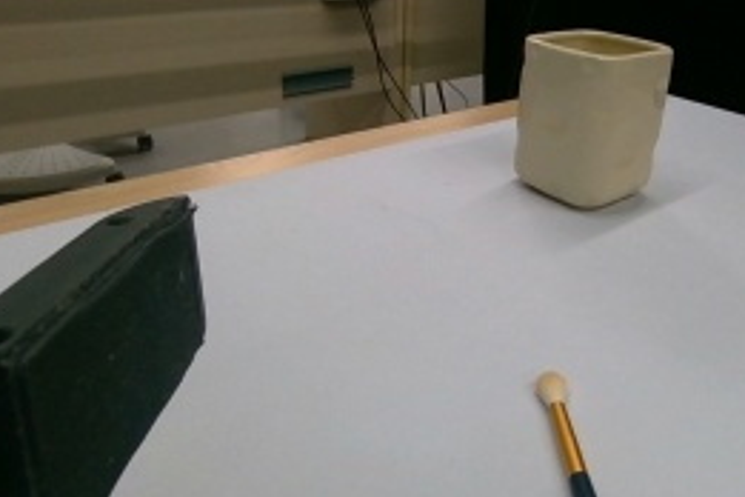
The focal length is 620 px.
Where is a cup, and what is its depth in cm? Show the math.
Location: (592, 112)
Endpoints: (519, 109), (660, 129)
Apparent size = sqrt((660 - 519)^2 + (129 - 109)^2) = 142 px
Physical size: about 9.9 cm
Depth = focal length * physical size / apparent size = 620 * 9.9 / 142 = 43.2 cm
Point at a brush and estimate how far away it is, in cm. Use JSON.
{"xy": [566, 441], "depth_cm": 23.1}
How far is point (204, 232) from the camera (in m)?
0.38
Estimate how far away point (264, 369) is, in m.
0.27
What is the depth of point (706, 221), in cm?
42.3
